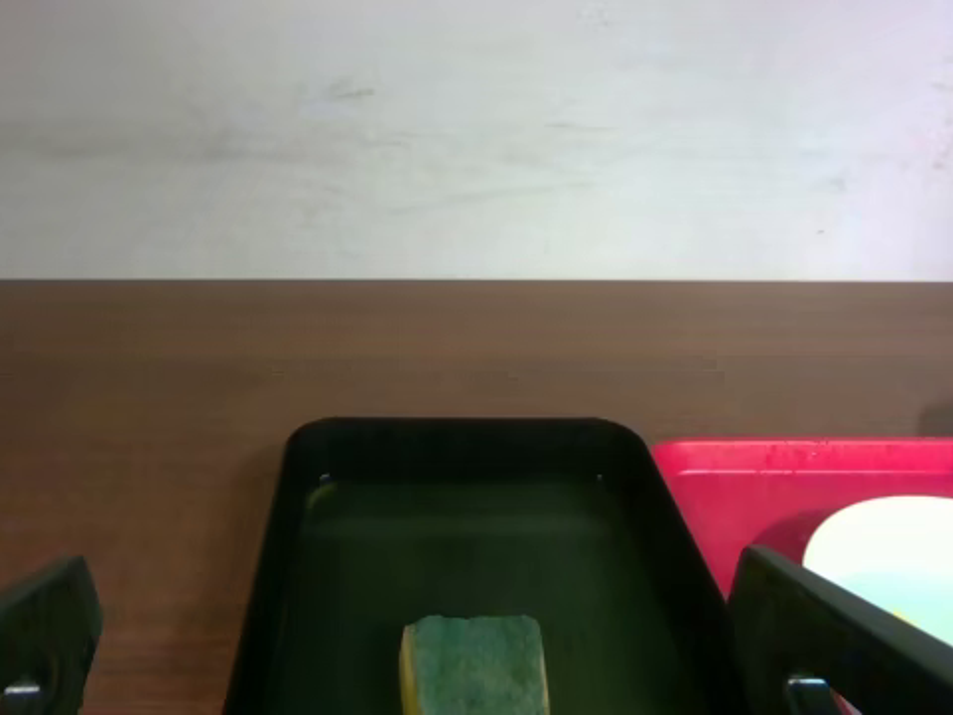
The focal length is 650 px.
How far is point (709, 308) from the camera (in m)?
0.591
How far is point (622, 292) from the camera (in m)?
0.619
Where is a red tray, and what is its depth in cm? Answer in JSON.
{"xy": [759, 487], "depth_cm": 37.3}
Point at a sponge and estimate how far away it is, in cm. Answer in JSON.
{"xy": [471, 658], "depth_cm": 24.1}
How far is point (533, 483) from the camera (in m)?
0.371
